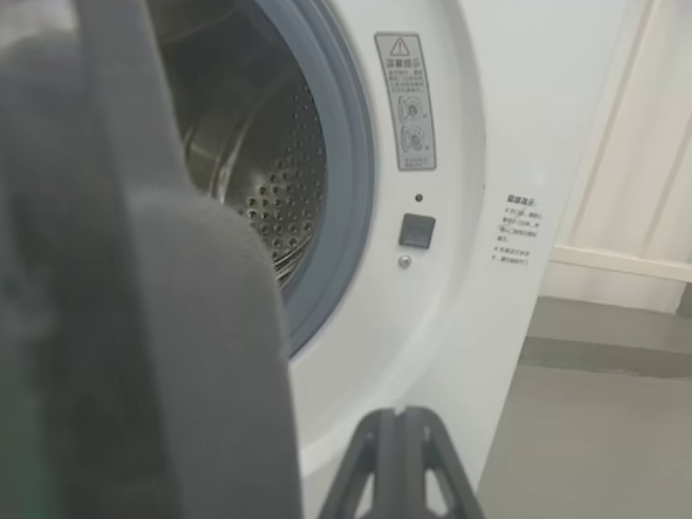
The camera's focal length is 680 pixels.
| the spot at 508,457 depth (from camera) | 102.3 cm. |
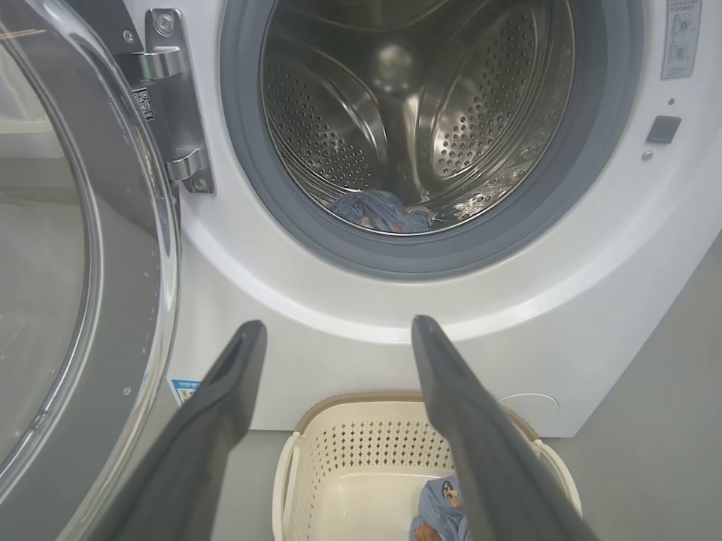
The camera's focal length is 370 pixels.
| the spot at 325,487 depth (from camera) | 49.6 cm. |
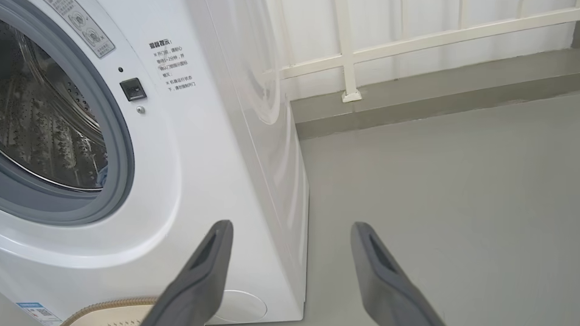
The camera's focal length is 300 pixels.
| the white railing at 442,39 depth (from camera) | 104.2 cm. |
